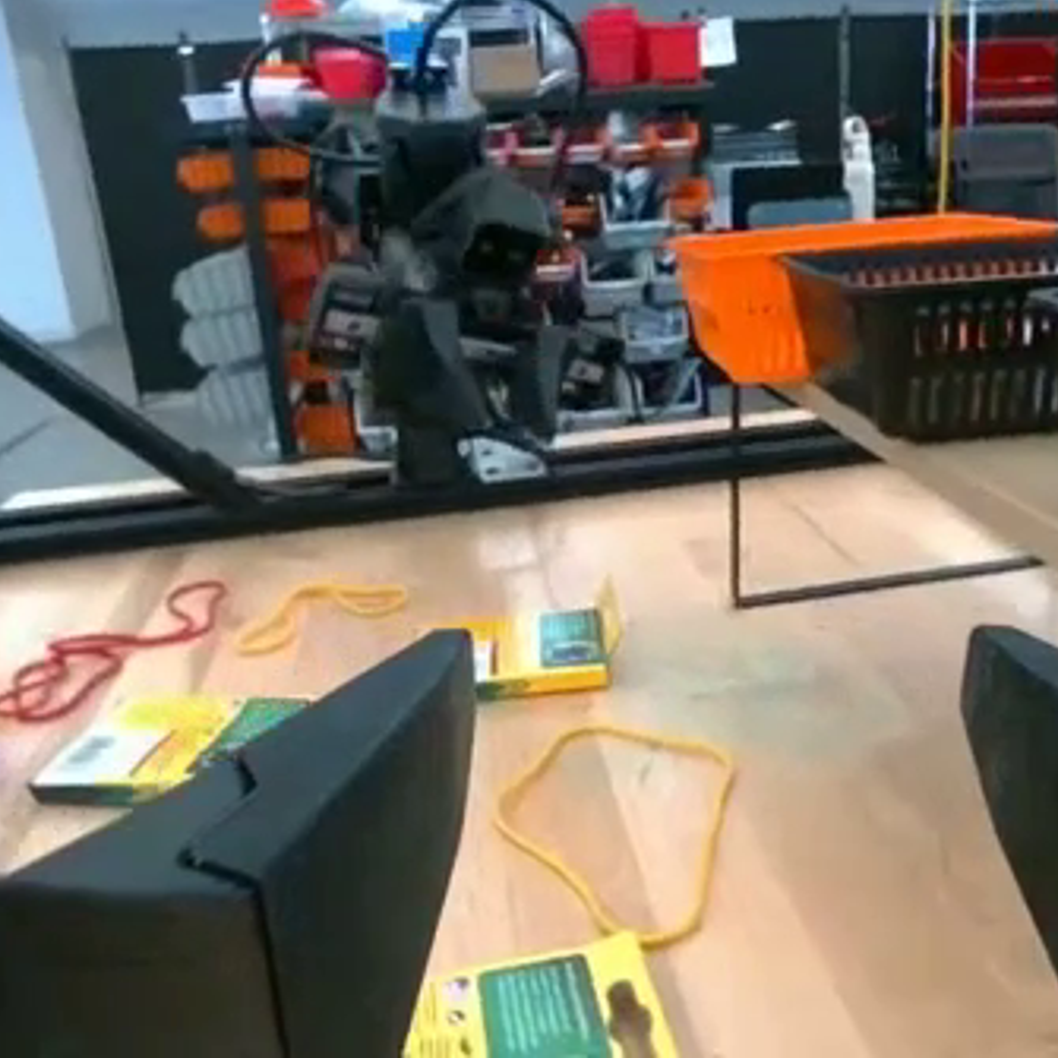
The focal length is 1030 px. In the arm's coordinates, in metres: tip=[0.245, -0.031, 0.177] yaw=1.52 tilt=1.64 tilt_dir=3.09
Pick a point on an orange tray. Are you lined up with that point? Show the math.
Orange tray: at (772, 336)
Where the gripper would land if lowered vertically: below the picture
Error right in the picture: about 0.051 m
Error up in the picture: about 0.333 m
Picture right, in the arm's axes = (cos(yaw), sin(yaw)) = (cos(1.52), sin(1.52)) = (0.051, 0.999)
Picture up, in the arm's axes = (-sin(yaw), cos(yaw)) = (-0.999, 0.051)
Move = error right * picture right + error up * picture up = 0.051 * (0.051, 0.999) + 0.333 * (-0.999, 0.051) = (-0.330, 0.068) m
New position = tip + move = (0.245, -0.031) + (-0.330, 0.068) = (-0.085, 0.037) m
Distance to move = sqrt((-0.330)^2 + 0.068^2) = 0.337 m
Lined up (within 0.02 m)? 0.337 >= 0.02, so no
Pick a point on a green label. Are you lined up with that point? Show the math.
Green label: at (538, 1005)
Where the gripper would land if lowered vertically: below the picture
Error right in the picture: about -0.048 m
Error up in the picture: about 0.152 m
Picture right, in the arm's axes = (cos(yaw), sin(yaw)) = (cos(1.52), sin(1.52)) = (0.051, 0.999)
Picture up, in the arm's axes = (-sin(yaw), cos(yaw)) = (-0.999, 0.051)
Move = error right * picture right + error up * picture up = -0.048 * (0.051, 0.999) + 0.152 * (-0.999, 0.051) = (-0.154, -0.040) m
New position = tip + move = (0.245, -0.031) + (-0.154, -0.040) = (0.091, -0.071) m
Distance to move = sqrt((-0.154)^2 + (-0.040)^2) = 0.159 m
Lined up (within 0.02 m)? 0.159 >= 0.02, so no
